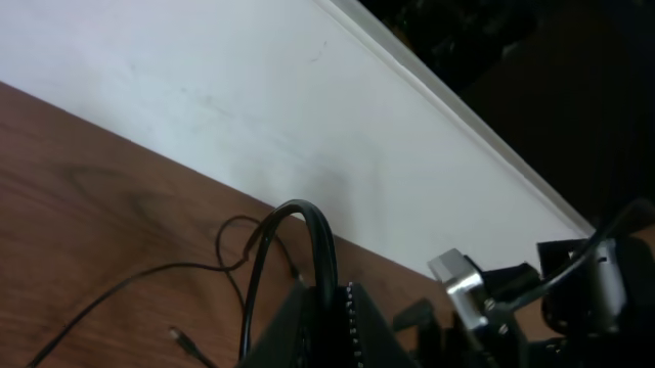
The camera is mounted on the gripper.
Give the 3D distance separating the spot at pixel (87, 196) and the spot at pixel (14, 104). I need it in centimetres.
16.0 centimetres
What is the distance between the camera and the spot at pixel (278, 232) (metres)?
0.646 metres
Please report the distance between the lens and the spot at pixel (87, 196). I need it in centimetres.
44.3 centimetres
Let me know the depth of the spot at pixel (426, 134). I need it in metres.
0.559 metres
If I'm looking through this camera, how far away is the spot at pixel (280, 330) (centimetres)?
6.7 centimetres
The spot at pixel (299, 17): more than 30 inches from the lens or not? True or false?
false
